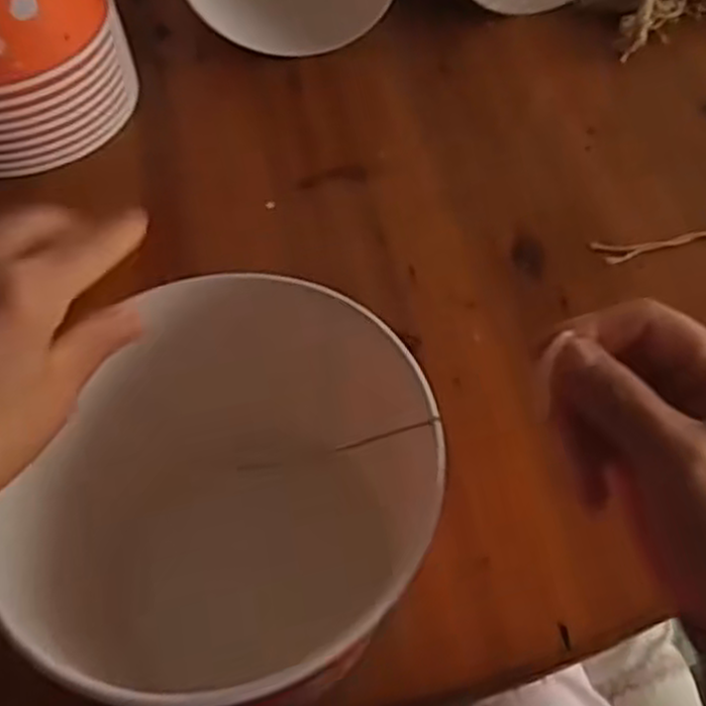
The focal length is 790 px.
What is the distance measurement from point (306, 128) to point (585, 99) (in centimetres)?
22.6

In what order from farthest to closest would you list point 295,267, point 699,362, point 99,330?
point 295,267 → point 99,330 → point 699,362

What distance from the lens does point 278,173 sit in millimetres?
563

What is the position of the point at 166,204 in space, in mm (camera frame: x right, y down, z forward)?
(-122, -101, 537)

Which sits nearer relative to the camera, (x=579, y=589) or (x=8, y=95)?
(x=579, y=589)

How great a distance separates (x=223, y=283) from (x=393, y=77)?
1.087 feet

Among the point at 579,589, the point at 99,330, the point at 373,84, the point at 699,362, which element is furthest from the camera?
the point at 373,84

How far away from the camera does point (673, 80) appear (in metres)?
0.612

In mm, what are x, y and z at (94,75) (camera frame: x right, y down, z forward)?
(-179, -197, 563)

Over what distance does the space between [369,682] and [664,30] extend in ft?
1.883

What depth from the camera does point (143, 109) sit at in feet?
1.967

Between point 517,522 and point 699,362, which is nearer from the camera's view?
point 699,362

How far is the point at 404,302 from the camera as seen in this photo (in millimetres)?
500

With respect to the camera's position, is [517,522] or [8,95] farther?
[8,95]

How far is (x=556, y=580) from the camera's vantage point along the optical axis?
0.409 m

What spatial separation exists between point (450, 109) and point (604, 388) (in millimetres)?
398

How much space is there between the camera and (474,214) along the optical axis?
1.778 feet

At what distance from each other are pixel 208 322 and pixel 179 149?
25.5cm

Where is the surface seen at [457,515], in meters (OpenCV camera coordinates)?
(0.057, 0.084, 0.429)

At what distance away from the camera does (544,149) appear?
0.569m

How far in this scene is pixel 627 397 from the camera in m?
0.250

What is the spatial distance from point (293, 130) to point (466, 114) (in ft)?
0.438

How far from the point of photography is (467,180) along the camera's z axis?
557 mm
